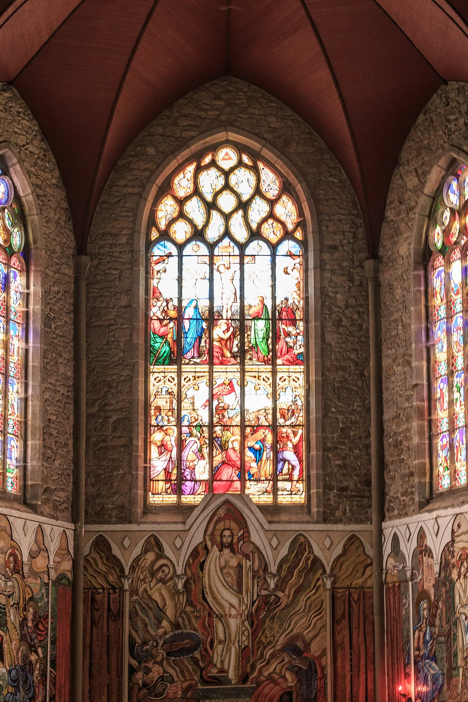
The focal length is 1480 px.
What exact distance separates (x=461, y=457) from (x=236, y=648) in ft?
12.6

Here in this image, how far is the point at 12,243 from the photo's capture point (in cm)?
1965

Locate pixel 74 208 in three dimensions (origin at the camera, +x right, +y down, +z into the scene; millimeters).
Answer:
(-2216, -1975, 20501)

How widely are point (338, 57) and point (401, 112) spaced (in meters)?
1.15

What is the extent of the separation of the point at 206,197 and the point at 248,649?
639cm

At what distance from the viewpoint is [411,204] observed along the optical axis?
20099 mm

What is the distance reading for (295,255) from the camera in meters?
21.0

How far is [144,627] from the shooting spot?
19.3 meters

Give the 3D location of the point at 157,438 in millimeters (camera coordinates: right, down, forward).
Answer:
(-1054, 1200, 20270)

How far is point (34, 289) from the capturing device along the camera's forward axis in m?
19.8

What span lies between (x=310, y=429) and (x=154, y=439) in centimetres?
214

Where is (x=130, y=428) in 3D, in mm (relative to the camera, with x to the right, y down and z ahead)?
(-1398, 1050, 19955)

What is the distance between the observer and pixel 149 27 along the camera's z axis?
19.7 metres

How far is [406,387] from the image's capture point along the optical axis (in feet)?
64.3

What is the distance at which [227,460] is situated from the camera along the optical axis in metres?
20.3

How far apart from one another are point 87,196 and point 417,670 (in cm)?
775

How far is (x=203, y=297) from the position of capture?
2083cm

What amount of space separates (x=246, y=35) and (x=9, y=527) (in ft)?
24.4
